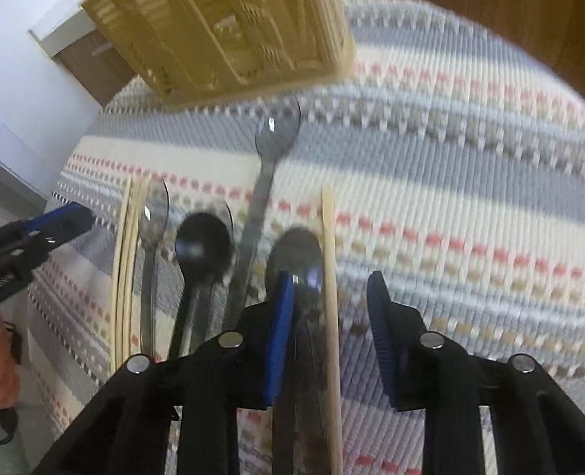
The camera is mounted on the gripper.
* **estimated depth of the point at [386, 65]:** 20.3 centimeters.
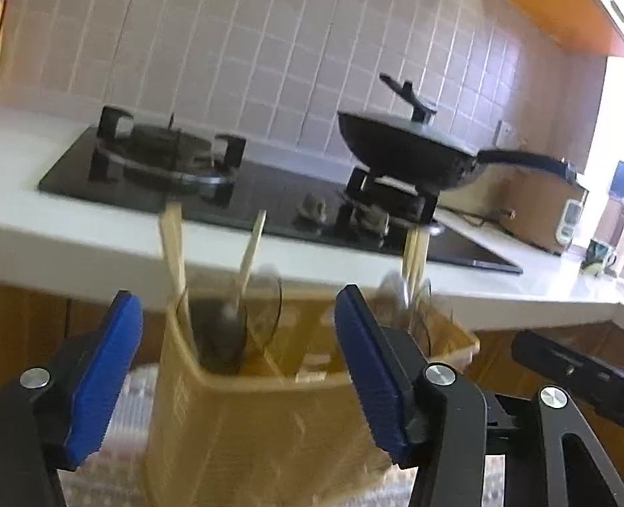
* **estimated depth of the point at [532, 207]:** 106.3 centimeters.
